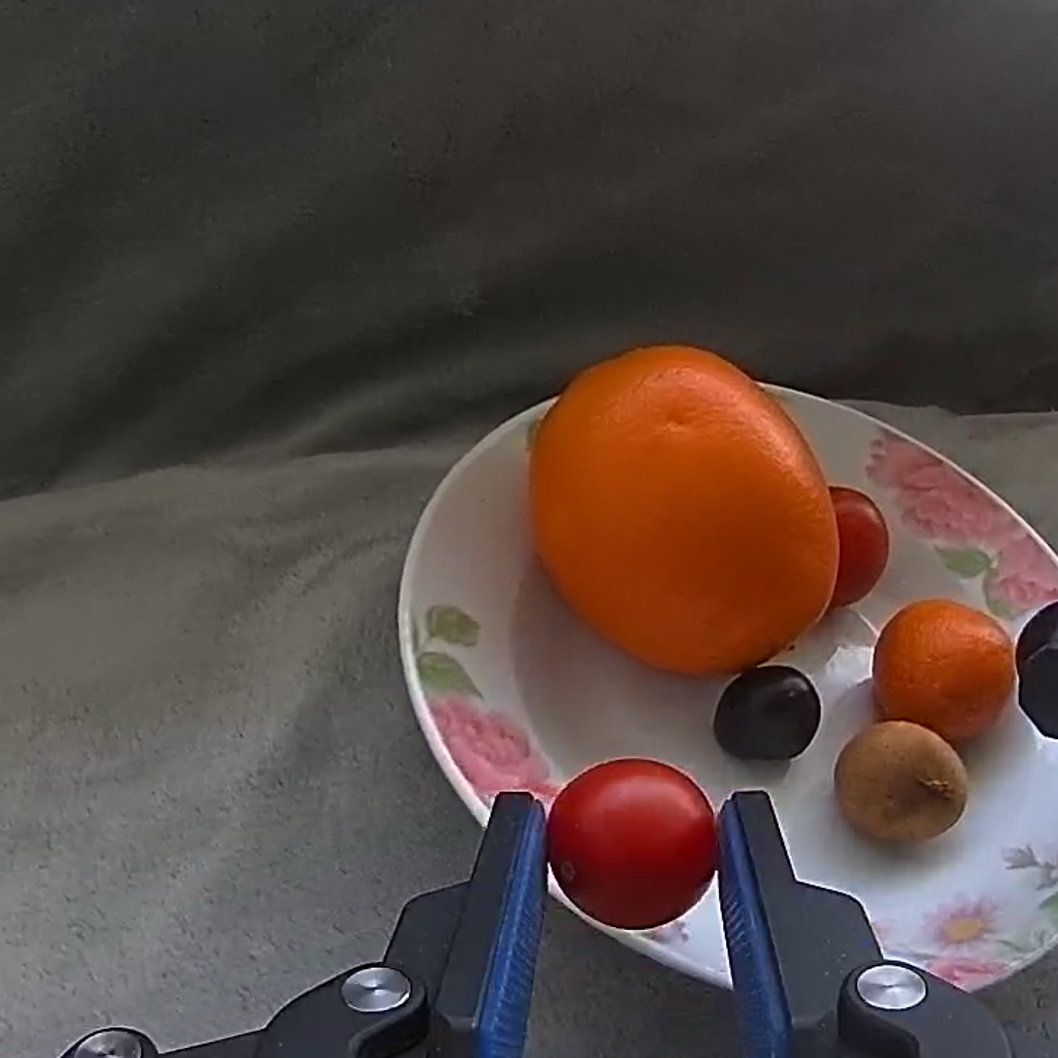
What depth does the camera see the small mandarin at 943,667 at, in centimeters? 20.1 centimeters
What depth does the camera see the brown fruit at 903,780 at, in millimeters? 182 millimeters
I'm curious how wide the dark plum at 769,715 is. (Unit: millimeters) 24 millimeters
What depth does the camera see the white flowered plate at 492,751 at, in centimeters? 16.7 centimeters
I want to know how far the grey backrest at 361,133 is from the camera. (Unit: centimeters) 20.7 centimeters
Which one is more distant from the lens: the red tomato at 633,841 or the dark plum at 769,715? the dark plum
